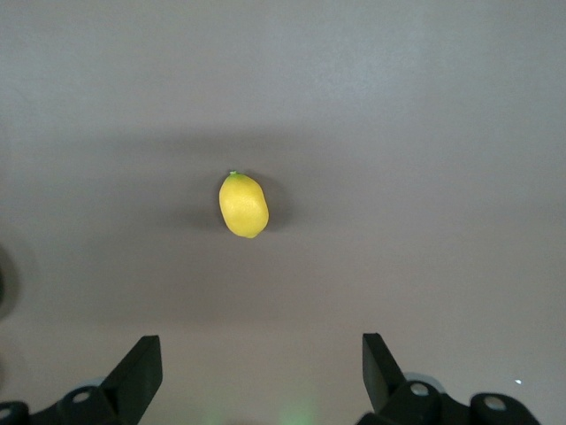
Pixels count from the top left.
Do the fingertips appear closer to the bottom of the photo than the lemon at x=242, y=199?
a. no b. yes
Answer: b.
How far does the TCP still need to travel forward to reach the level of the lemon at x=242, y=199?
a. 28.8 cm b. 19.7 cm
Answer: a.
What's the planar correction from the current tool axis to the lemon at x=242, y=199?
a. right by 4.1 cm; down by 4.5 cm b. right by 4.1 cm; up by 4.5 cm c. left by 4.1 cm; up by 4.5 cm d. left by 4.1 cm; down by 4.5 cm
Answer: c.
